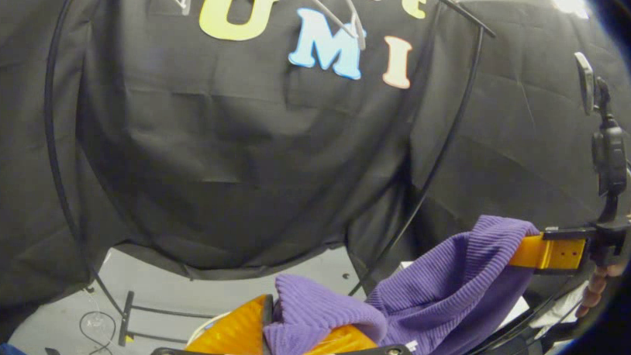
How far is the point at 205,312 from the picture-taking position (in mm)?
771

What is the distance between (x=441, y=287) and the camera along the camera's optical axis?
0.17m

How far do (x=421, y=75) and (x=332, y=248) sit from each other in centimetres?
126.3

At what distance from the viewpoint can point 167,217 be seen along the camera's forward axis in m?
0.90

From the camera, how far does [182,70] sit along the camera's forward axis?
801mm

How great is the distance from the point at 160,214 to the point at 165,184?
15.6 centimetres

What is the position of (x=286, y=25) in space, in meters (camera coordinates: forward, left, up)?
(0.886, 0.096, 0.753)

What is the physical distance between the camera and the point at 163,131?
0.85 meters

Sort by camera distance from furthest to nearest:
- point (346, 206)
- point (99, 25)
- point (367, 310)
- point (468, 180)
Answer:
point (346, 206)
point (468, 180)
point (99, 25)
point (367, 310)

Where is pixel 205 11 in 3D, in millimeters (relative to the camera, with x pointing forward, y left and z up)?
(749, 428, 810)

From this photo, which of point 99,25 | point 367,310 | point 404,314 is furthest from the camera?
point 99,25

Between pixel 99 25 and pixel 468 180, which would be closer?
pixel 99 25

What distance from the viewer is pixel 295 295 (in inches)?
4.60

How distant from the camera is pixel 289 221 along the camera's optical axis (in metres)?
1.16

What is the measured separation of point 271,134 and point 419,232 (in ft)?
3.26

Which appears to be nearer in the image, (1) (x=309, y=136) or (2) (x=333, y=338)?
(2) (x=333, y=338)

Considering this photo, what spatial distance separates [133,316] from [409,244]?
1.43 metres

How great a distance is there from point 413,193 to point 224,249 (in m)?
1.06

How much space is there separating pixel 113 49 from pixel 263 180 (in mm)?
947

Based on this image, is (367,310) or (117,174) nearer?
(367,310)

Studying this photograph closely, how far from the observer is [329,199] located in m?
1.24

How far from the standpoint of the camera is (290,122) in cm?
98.7

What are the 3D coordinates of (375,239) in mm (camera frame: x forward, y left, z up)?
(1487, -387, -441)
